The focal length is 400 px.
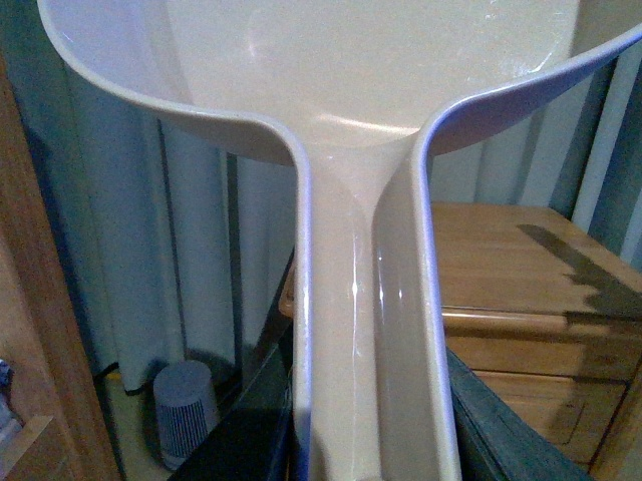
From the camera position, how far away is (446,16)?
6.58 inches

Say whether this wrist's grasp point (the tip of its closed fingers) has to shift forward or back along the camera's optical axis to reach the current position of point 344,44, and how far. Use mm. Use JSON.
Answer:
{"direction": "forward", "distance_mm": 72}

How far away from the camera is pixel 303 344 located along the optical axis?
7.6 centimetres

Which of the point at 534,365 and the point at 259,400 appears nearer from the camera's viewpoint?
the point at 259,400

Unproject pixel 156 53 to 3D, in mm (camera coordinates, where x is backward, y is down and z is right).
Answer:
(-174, -85, -72)

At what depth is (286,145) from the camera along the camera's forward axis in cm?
10.0

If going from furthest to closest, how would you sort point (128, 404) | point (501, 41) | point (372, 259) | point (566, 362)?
point (128, 404) > point (566, 362) > point (501, 41) > point (372, 259)

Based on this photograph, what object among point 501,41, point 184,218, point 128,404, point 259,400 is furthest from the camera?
point 128,404

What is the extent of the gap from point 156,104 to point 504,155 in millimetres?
855

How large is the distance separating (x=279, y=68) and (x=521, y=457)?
0.167m

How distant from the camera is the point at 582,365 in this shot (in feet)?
1.659

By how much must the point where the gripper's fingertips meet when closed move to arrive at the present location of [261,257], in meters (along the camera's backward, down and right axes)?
(-0.718, 0.001, -0.129)

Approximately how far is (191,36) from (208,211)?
625mm

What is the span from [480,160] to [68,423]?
0.828 meters

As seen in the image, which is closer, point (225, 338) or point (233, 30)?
point (233, 30)

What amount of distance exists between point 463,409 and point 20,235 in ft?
1.436

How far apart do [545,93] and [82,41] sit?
5.73 inches

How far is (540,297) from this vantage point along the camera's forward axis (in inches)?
20.10

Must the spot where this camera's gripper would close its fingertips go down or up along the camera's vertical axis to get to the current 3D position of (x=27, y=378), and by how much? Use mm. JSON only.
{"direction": "down", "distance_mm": 119}

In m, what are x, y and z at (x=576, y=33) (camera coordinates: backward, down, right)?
(-0.152, -0.081, 0.098)

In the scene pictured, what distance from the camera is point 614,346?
1.602 feet

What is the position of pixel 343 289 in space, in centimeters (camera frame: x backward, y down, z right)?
(-9.4, 1.0, 0.5)

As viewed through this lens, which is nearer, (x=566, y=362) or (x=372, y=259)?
(x=372, y=259)

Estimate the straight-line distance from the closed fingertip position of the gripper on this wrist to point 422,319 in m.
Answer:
0.030

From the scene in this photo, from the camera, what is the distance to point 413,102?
0.163 meters

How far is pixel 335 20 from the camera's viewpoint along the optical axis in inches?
6.92

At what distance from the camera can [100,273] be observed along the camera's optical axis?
34.09 inches
